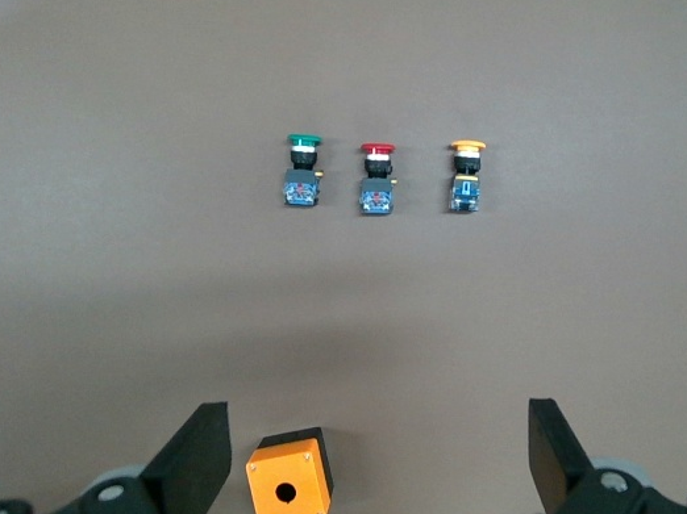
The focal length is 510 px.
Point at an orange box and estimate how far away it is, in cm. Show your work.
Position in the image: (287, 471)
Edges: (250, 488), (329, 472)
Size in the image = √((329 − 250)² + (488 − 472)²) = 81 px
Physical size ≈ 8.5 cm
Distance = focal length × physical size ÷ size in the image = 510 × 8.5 ÷ 81 = 53.5 cm
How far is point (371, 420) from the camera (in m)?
0.601
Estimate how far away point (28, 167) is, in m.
0.585
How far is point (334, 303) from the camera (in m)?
0.595
